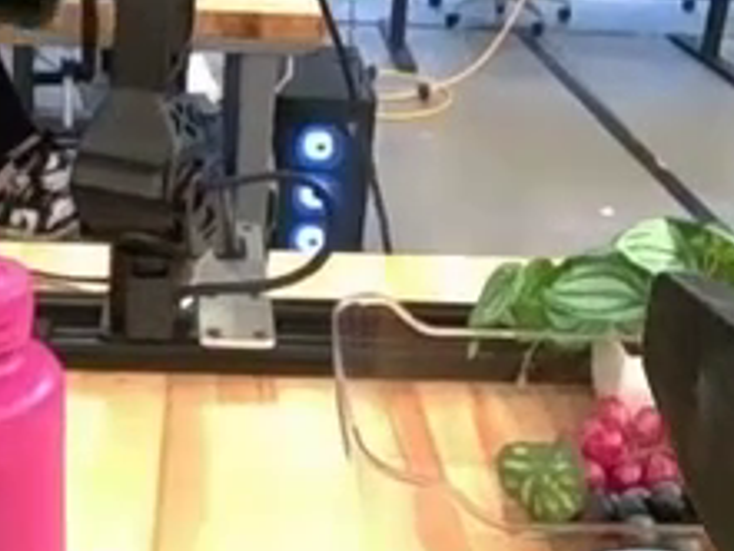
Input: depth from camera for the point at (x=722, y=220)
Output: 129.4 inches, roughly.
Input: Does the gap between the lens and the point at (x=576, y=247) exceed 220 inches?
Output: no
Input: what is distance between the point at (x=526, y=320) and the point at (x=569, y=320)
Output: Best guess: 2.0 inches.
